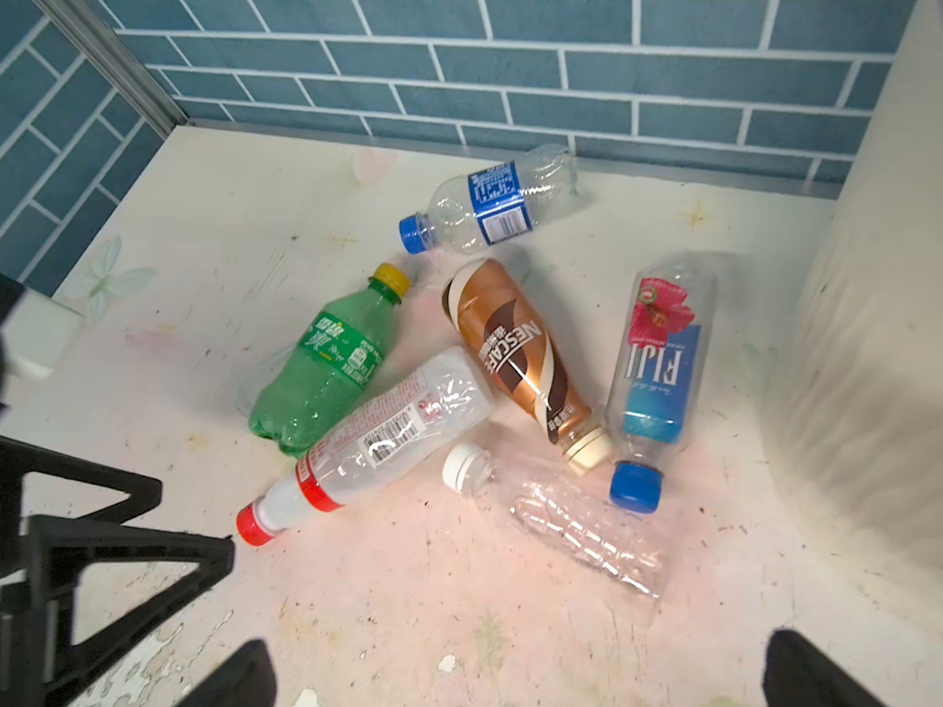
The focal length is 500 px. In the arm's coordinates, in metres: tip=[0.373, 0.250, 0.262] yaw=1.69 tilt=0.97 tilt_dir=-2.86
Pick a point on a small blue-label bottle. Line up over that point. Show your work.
Small blue-label bottle: pixel (494, 201)
Going straight down, the gripper lands at: (598, 658)
Offset right in the image ≈ -0.054 m
Offset up in the image ≈ 0.309 m
Image right, in the arm's axes = (cos(yaw), sin(yaw)) = (cos(1.69), sin(1.69)) = (-0.119, 0.993)
Image up, in the arm's axes = (-sin(yaw), cos(yaw)) = (-0.993, -0.119)
Move = offset right × image right + offset up × image up = -0.054 × (-0.119, 0.993) + 0.309 × (-0.993, -0.119) = (-0.300, -0.090) m
Target = tip + move = (0.373, 0.250) + (-0.300, -0.090) = (0.073, 0.160) m
Distance to move = √((-0.300)² + (-0.090)²) = 0.313 m
Already lined up (within 0.02 m)? 0.313 ≥ 0.02, so no
